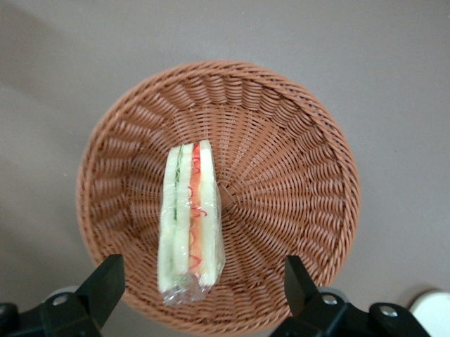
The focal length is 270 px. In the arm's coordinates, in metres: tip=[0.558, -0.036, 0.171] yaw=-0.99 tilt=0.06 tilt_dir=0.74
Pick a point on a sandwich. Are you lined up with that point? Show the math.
Sandwich: pixel (189, 217)
Spot straight below the gripper: (213, 221)
Gap right in the picture ≈ -0.021 m
Gap up in the picture ≈ 0.004 m
Picture right, in the arm's axes = (cos(yaw), sin(yaw)) = (cos(-0.99), sin(-0.99)) = (0.549, -0.836)
Picture up, in the arm's axes = (-sin(yaw), cos(yaw)) = (0.836, 0.549)
Move = gap right × picture right + gap up × picture up = -0.021 × (0.549, -0.836) + 0.004 × (0.836, 0.549) = (-0.008, 0.020) m
New position = tip + move = (0.558, -0.036) + (-0.008, 0.020) = (0.550, -0.016) m
Length of the move = √((-0.008)² + 0.020²) = 0.022 m
Lined up (within 0.02 m)? 0.022 ≥ 0.02, so no
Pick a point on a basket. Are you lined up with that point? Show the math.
Basket: pixel (330, 169)
Spot straight below the gripper: (213, 221)
Gap right in the picture ≈ 0.123 m
Gap up in the picture ≈ 0.039 m
Picture right, in the arm's axes = (cos(yaw), sin(yaw)) = (cos(-0.99), sin(-0.99)) = (0.549, -0.836)
Picture up, in the arm's axes = (-sin(yaw), cos(yaw)) = (0.836, 0.549)
Move = gap right × picture right + gap up × picture up = 0.123 × (0.549, -0.836) + 0.039 × (0.836, 0.549) = (0.100, -0.081) m
New position = tip + move = (0.558, -0.036) + (0.100, -0.081) = (0.658, -0.117) m
Length of the move = √(0.100² + (-0.081)²) = 0.129 m
Lined up (within 0.02 m)? 0.129 ≥ 0.02, so no
